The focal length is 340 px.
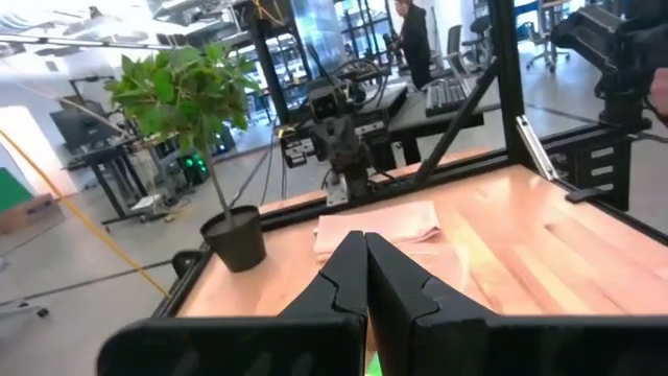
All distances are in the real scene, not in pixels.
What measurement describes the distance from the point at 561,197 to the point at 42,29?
5.993 metres

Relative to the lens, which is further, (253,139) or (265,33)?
(253,139)

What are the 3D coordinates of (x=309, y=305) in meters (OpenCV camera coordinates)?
(-0.005, 0.021, 0.062)

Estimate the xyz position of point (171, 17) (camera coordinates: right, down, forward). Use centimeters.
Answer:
(-228.4, -240.6, 463.1)

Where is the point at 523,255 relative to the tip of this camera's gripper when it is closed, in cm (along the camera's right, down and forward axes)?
(25.7, 7.3, 37.0)

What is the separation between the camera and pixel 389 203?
0.759 metres

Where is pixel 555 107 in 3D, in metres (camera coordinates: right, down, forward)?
(2.252, -0.865, 3.443)

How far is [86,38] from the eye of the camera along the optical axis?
4481mm

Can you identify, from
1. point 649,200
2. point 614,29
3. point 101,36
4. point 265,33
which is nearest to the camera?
point 614,29

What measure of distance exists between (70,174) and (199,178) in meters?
1.627

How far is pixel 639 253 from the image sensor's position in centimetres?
42.5

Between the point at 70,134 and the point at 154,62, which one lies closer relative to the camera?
the point at 154,62

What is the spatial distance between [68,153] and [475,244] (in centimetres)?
488.4

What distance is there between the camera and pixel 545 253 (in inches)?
18.57

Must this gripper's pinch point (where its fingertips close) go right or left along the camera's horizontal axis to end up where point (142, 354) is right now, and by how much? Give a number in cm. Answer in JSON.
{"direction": "left", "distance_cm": 3.1}

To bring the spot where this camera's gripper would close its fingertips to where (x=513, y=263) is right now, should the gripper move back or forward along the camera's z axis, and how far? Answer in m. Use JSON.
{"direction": "forward", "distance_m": 0.360}

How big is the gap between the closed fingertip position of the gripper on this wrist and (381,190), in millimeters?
683

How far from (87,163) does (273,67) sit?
12.329 ft

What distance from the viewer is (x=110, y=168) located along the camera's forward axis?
4180 mm

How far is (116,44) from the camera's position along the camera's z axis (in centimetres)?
457.7

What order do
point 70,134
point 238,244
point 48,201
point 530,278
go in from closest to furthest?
point 530,278 → point 238,244 → point 70,134 → point 48,201

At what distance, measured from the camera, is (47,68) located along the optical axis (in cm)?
431.6

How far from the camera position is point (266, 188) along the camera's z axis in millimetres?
3543

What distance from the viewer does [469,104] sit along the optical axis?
719 millimetres

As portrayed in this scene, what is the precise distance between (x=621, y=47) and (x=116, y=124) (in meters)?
4.540

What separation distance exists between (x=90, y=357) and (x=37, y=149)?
3.766m

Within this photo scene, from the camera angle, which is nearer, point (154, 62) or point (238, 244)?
point (154, 62)
